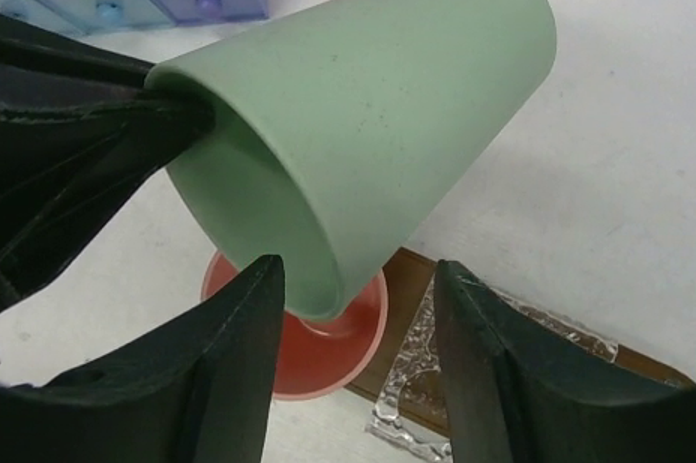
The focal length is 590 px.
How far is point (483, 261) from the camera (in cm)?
41.6
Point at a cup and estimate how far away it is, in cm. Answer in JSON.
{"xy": [359, 102], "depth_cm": 15.0}
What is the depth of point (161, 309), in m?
0.433
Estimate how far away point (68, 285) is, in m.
0.442
